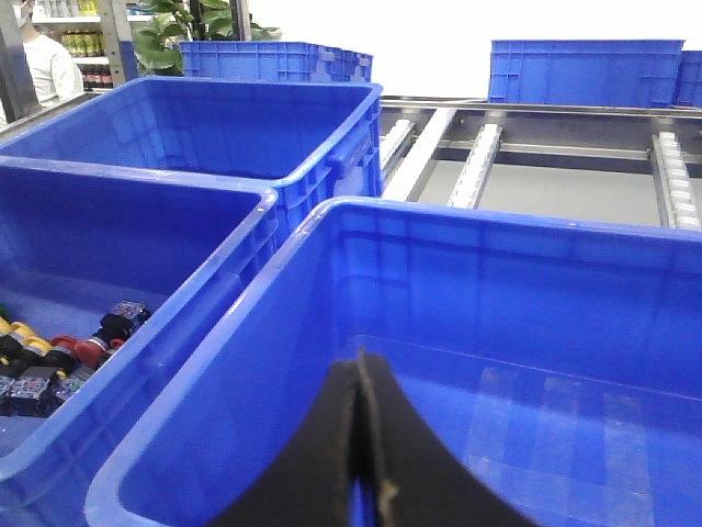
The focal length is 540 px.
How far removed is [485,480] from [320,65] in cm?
137.4

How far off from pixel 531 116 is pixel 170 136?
0.669m

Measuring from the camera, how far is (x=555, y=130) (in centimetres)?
103.8

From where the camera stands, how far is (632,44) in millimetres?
1256

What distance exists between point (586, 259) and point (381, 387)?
1.239 feet

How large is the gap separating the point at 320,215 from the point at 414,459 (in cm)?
40.3

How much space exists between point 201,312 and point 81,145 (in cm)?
52.0

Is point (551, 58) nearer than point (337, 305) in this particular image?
No

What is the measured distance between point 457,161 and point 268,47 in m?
0.744

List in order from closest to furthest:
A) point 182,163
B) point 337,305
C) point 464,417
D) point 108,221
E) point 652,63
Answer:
point 464,417, point 337,305, point 108,221, point 182,163, point 652,63

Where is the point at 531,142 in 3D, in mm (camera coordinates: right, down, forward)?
(361, -213, 1066)

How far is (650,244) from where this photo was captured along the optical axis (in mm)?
404

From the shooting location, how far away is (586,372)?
19.31 inches

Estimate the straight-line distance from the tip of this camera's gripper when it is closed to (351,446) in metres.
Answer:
0.034

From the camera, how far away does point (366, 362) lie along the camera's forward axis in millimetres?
109

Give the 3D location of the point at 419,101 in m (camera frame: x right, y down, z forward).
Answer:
(0.153, -0.317, 1.149)

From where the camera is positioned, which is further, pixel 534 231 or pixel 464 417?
pixel 464 417

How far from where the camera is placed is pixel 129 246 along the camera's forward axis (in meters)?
0.625

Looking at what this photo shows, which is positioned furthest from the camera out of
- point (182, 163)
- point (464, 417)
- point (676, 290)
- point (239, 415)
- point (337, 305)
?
point (182, 163)

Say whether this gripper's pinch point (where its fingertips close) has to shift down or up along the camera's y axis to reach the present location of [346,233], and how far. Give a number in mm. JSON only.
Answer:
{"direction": "up", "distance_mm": 48}

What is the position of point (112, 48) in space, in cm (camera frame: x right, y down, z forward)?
(-67.4, -57.8, 156.2)

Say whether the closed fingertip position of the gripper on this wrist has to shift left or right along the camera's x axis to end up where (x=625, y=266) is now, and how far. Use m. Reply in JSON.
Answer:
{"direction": "right", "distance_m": 0.212}

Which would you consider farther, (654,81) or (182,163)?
(654,81)

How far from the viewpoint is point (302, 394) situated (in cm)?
47.0

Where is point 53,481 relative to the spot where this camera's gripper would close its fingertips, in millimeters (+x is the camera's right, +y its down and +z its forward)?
(-164, 94, 182)

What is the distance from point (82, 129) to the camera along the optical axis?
2.619 ft

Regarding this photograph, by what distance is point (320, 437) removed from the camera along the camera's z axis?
82 millimetres
